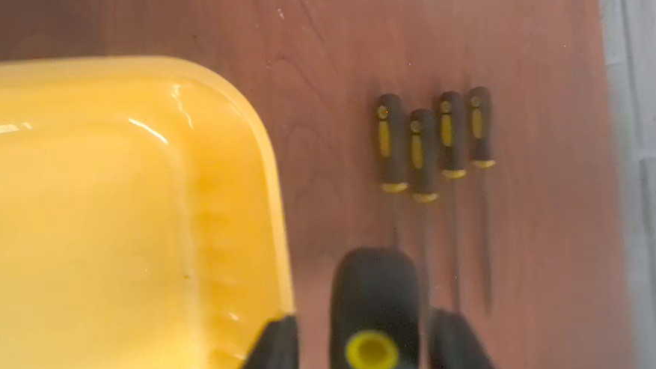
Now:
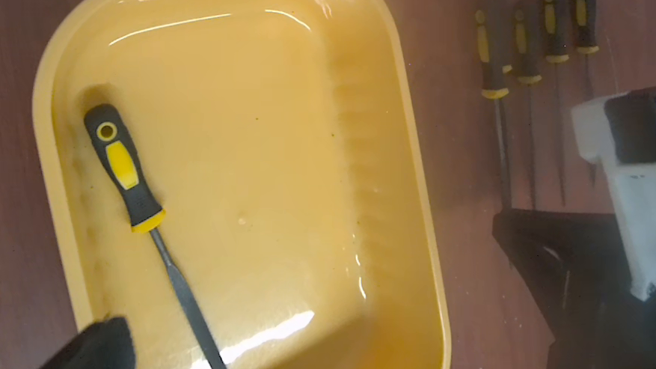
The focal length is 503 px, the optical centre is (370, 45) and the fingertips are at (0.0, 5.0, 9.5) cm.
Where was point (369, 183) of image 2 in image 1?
[227, 343]
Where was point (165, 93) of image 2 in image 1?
out of view
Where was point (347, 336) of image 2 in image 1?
out of view
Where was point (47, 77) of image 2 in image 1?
out of view
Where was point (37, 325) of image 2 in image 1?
out of view
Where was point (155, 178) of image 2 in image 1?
out of view
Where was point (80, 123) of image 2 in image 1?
out of view
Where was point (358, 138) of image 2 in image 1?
[218, 282]
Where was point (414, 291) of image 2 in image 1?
out of view
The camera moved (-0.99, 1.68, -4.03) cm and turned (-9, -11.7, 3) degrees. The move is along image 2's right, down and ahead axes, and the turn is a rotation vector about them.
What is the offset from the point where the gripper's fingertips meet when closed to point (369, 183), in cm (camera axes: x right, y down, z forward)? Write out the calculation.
Same point in image 1: (227, 343)
Lens distortion: small, but non-square pixels can throw off triangulation
Depth by eye ≈ 30.2 cm
Right of the camera ≈ -0.1 cm
Down from the camera ≈ 7.8 cm
From the fingertips = (right, down, depth) - fingertips = (-0.1, 7.8, 30.2) - (0.0, 5.0, 9.5) = (-0.1, 2.8, 20.7) cm
Would closing now pinch that exact spot? no
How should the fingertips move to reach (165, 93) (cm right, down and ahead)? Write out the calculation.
Same point in image 1: out of view, so can't triangulate
Depth by eye ≈ 26.5 cm
Right of the camera = (x - centre x) × depth / focal length = (165 - 370) × 26.5 / 503 = -10.8 cm
Down from the camera = (y - centre y) × depth / focal length = (93 - 45) × 26.5 / 503 = 2.5 cm
From the fingertips = (right, down, depth) - fingertips = (-10.8, 2.5, 26.5) - (0.0, 5.0, 9.5) = (-10.8, -2.5, 17.0) cm
Would closing now pinch that exact spot? no
